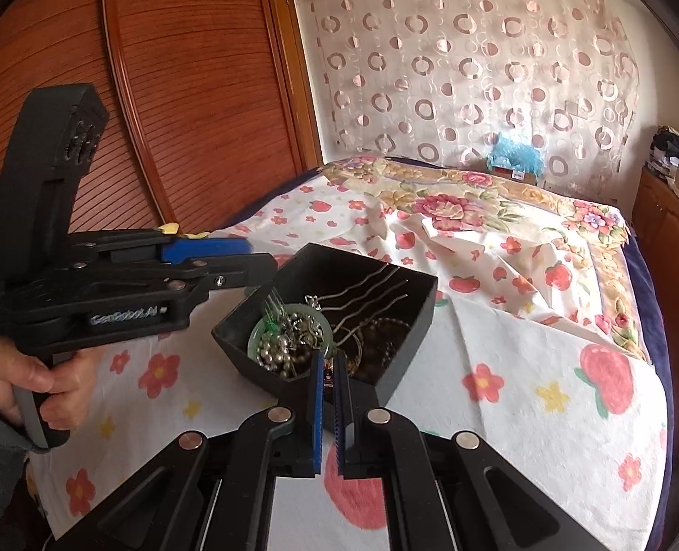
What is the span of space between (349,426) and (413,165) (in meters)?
1.36

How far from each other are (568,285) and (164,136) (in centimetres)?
115.8

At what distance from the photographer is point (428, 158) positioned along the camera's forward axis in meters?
1.86

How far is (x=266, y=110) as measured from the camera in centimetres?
102.6

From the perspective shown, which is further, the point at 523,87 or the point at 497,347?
the point at 523,87

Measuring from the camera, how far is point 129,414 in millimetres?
194

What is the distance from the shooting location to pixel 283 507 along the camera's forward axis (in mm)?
137

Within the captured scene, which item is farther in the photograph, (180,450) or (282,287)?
(282,287)

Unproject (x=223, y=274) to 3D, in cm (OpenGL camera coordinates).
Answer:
(-5.6, 0.1, -13.0)

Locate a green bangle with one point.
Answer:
(284,333)

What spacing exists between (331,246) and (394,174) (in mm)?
644

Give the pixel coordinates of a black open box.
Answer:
(413,320)

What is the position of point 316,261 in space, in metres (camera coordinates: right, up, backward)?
(-0.022, 0.013, -0.266)

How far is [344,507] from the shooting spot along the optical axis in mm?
136

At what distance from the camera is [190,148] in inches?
31.11

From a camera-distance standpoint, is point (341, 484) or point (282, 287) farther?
point (282, 287)

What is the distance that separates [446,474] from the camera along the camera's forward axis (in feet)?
0.20

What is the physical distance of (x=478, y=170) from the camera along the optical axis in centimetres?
170.4

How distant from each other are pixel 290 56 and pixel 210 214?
150.5 centimetres

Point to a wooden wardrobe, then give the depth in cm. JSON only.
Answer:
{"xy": [182, 108], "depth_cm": 70.9}
